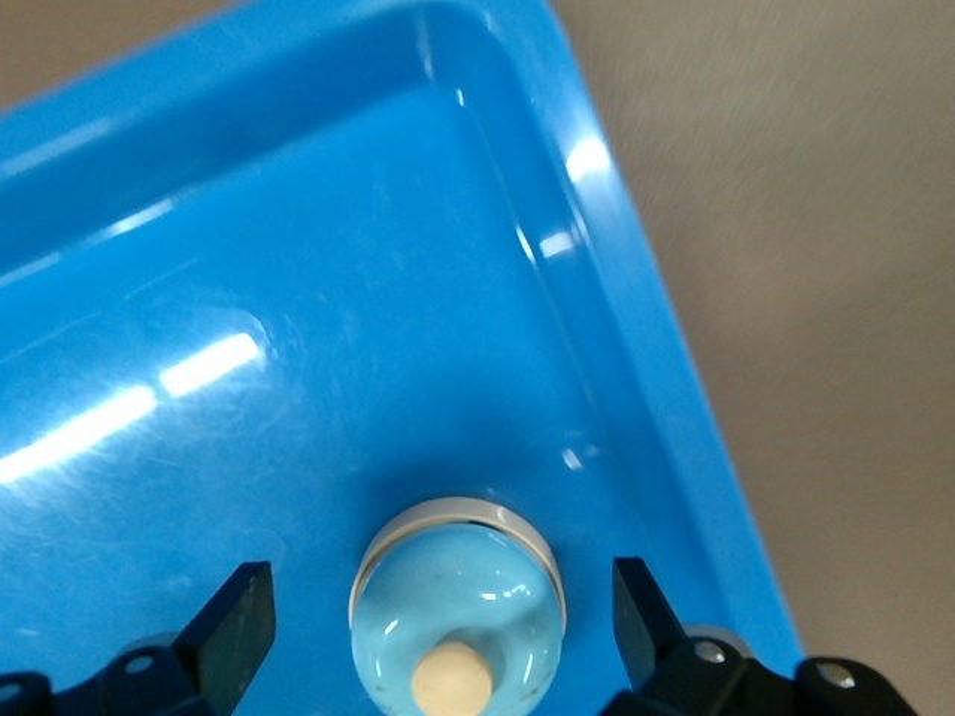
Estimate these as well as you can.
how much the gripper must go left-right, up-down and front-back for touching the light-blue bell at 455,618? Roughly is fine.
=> right: 0 cm, down: 0 cm, back: 2 cm
